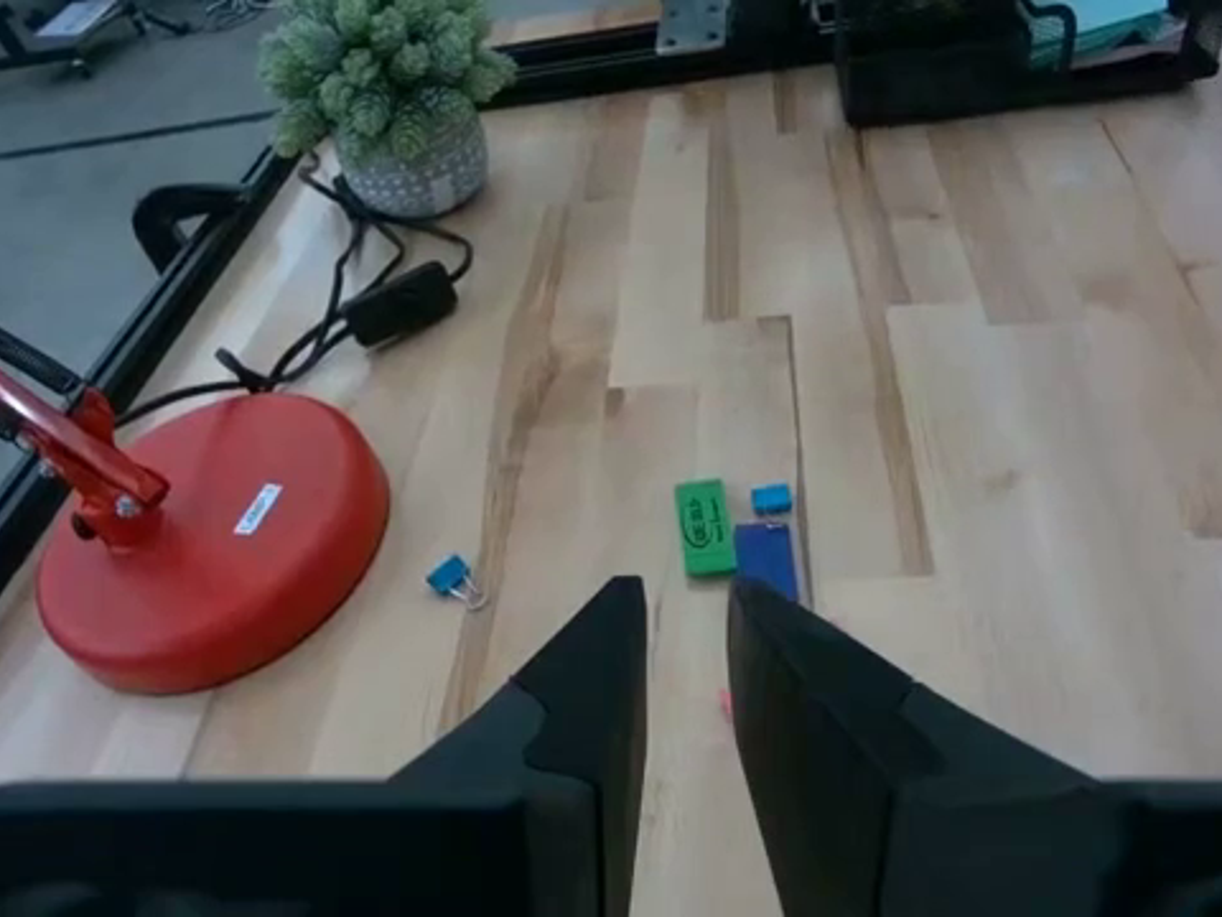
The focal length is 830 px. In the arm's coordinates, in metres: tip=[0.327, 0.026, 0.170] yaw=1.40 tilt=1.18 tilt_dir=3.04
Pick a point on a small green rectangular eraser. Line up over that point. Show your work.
Small green rectangular eraser: at (703, 531)
Going straight down, the gripper lands: below the picture
Error right in the picture ≈ 0.001 m
Error up in the picture ≈ 0.150 m
Picture right, in the arm's axes = (cos(yaw), sin(yaw)) = (cos(1.40), sin(1.40)) = (0.170, 0.985)
Picture up, in the arm's axes = (-sin(yaw), cos(yaw)) = (-0.985, 0.170)
Move = error right × picture right + error up × picture up = 0.001 × (0.170, 0.985) + 0.150 × (-0.985, 0.170) = (-0.148, 0.026) m
Goal = tip + move = (0.327, 0.026) + (-0.148, 0.026) = (0.179, 0.052) m
Length of the move = √((-0.148)² + 0.026²) = 0.150 m
Lined up already (within 0.02 m)? 0.150 ≥ 0.02, so no
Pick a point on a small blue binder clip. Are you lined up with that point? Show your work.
Small blue binder clip: at (454, 584)
Going straight down, the gripper lands: below the picture
Error right in the picture ≈ -0.098 m
Error up in the picture ≈ 0.141 m
Picture right, in the arm's axes = (cos(yaw), sin(yaw)) = (cos(1.40), sin(1.40)) = (0.170, 0.985)
Picture up, in the arm's axes = (-sin(yaw), cos(yaw)) = (-0.985, 0.170)
Move = error right × picture right + error up × picture up = -0.098 × (0.170, 0.985) + 0.141 × (-0.985, 0.170) = (-0.156, -0.073) m
Goal = tip + move = (0.327, 0.026) + (-0.156, -0.073) = (0.171, -0.047) m
Length of the move = √((-0.156)² + (-0.073)²) = 0.172 m
Lined up (within 0.02 m)? 0.172 ≥ 0.02, so no
